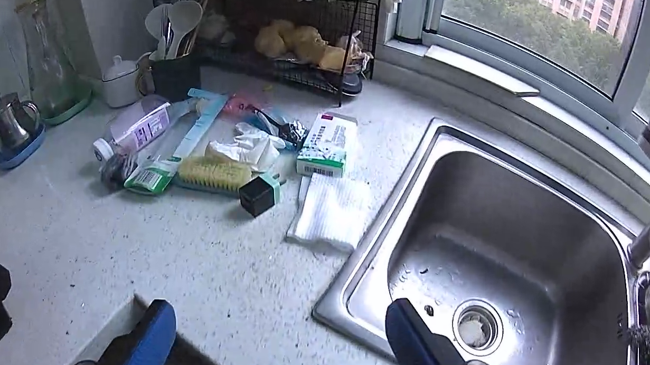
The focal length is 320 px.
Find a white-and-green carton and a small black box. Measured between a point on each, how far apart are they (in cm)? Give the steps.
White-and-green carton: at (323, 147), depth ≈ 37.9 cm
Small black box: at (258, 193), depth ≈ 32.7 cm
Difference in the image plane ≈ 9.5 cm
Depth difference = 37.9 − 32.7 = 5.2 cm
Straight-line distance = √(difference in the image plane² + depth difference²) = √(9.5² + 5.2²) = 10.8 cm
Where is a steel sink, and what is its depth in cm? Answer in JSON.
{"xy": [516, 237], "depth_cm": 46.1}
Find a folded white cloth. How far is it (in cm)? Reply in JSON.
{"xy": [329, 216], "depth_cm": 32.9}
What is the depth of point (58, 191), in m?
0.378
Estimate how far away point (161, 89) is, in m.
0.496
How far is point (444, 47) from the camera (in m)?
0.506
